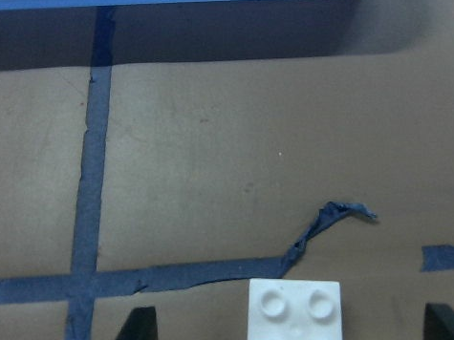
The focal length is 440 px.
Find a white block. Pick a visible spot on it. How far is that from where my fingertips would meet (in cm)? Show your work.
Where the fingertips would meet: at (289, 319), depth ≈ 16.0 cm
White block: at (294, 332), depth ≈ 15.1 cm
Forward = object depth - fingertip depth = 15.1 - 16.0 = -0.9 cm
Right of the fingertips ≈ 0.1 cm
Down from the fingertips ≈ 0.1 cm
Distance = √(forward² + right² + down²) = √((-0.9)² + 0.1² + 0.1²) = 0.9 cm
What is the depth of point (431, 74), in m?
0.22
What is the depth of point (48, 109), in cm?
20.7
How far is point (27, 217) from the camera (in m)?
0.18
